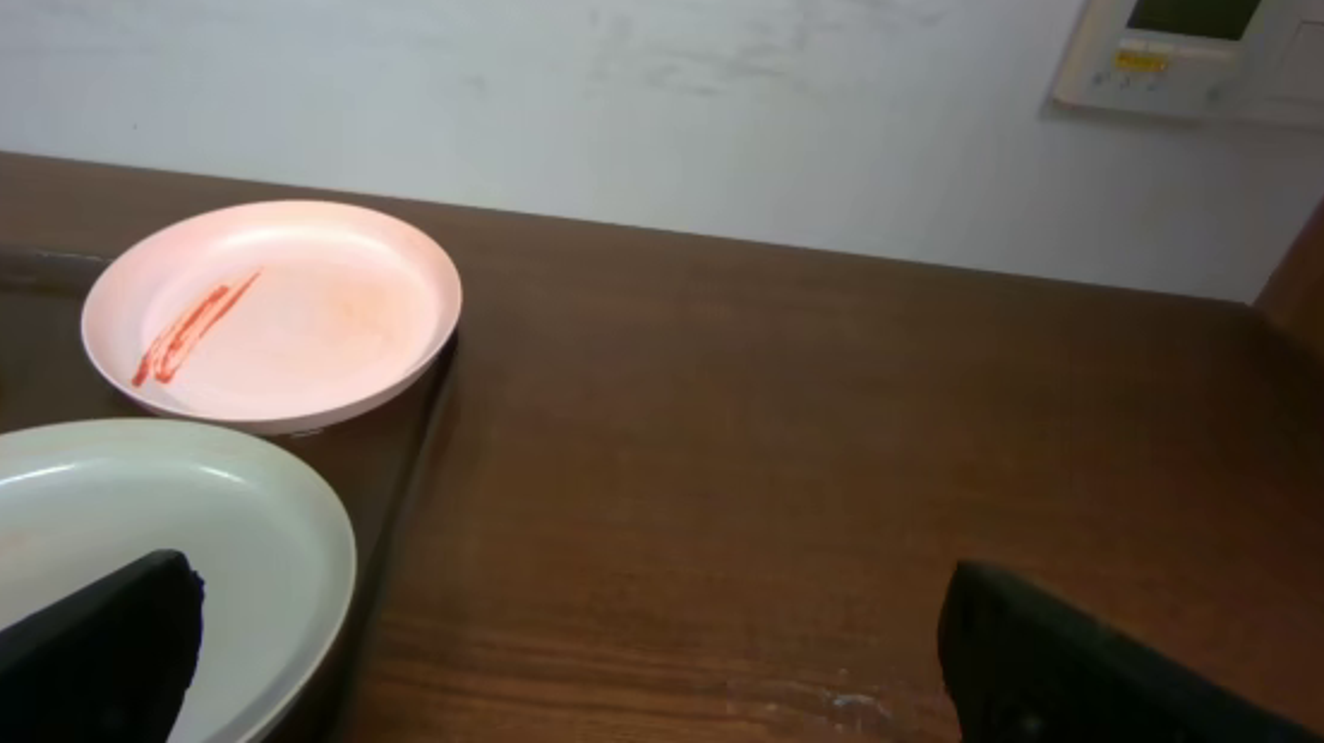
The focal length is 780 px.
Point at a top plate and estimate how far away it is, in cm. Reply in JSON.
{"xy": [272, 312], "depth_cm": 44.4}
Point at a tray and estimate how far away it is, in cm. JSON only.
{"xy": [27, 384], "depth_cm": 38.7}
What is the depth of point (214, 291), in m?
0.45
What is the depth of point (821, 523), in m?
0.36
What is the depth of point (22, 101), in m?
0.59
